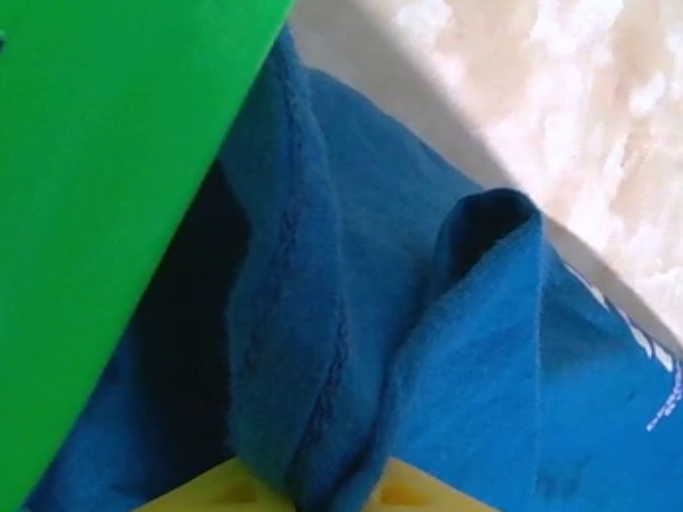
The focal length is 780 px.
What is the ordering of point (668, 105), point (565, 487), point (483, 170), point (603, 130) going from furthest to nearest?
1. point (565, 487)
2. point (668, 105)
3. point (603, 130)
4. point (483, 170)

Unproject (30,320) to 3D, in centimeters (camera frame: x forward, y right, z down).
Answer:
(6.9, -2.8, 0.6)

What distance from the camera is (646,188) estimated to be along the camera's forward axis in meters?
0.329

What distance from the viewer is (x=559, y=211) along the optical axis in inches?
11.49

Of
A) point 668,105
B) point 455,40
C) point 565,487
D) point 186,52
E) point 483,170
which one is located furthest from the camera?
point 565,487

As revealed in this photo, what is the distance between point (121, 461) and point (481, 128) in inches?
5.83

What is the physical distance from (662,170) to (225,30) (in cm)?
30.4

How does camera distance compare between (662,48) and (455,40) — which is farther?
(662,48)

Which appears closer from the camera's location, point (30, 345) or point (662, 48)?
point (30, 345)

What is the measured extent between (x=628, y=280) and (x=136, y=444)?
0.239 meters

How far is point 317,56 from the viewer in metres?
0.199

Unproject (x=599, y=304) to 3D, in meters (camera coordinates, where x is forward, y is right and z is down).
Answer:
(0.319, 0.104, 0.019)

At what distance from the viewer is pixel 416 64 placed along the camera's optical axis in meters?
0.223

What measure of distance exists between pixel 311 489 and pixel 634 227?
282 millimetres

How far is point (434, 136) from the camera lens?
23.5 centimetres

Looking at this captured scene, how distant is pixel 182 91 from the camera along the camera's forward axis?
0.069m

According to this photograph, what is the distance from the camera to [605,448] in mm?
362

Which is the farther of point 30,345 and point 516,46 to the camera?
point 516,46

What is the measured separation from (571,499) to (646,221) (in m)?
0.128

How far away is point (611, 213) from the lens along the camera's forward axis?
31.6 centimetres

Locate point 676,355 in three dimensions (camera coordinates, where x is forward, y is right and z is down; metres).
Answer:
(0.383, 0.162, 0.048)

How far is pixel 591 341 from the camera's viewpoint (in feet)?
1.039
